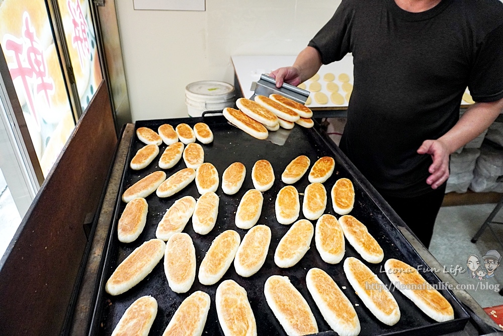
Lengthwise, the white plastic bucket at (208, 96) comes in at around 24 cm.
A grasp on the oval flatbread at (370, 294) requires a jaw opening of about 5 cm.
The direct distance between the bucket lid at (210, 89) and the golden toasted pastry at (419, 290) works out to 137 cm.
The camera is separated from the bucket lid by 182 cm.
